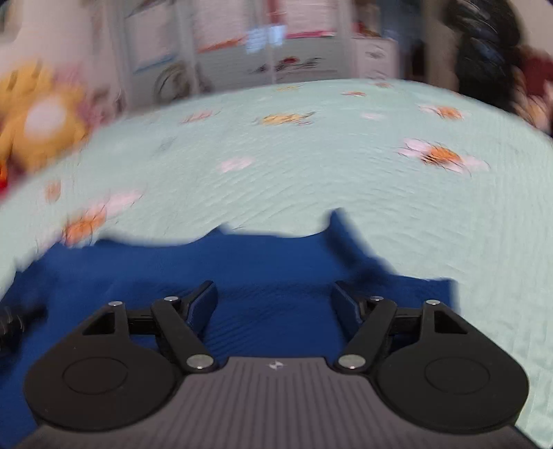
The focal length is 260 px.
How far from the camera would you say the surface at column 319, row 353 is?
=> Approximately 102 mm
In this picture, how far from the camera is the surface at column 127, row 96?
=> Approximately 1944 mm
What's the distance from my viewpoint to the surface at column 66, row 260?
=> Approximately 197 mm
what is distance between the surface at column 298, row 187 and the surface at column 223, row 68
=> Approximately 2110 mm
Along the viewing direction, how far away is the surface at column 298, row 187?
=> Approximately 279 mm
